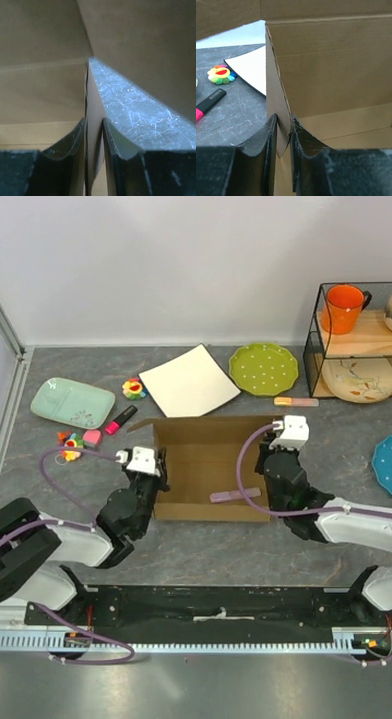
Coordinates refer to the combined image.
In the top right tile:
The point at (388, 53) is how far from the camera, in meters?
Approx. 0.189 meters.
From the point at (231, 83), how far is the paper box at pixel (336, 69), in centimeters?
Approx. 29.0 centimeters.
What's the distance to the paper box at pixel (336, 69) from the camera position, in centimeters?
Approx. 19.0 centimeters.
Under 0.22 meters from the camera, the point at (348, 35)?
Yes.
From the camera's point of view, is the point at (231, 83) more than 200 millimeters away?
Yes.
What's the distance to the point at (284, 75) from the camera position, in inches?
Approx. 7.0 inches.
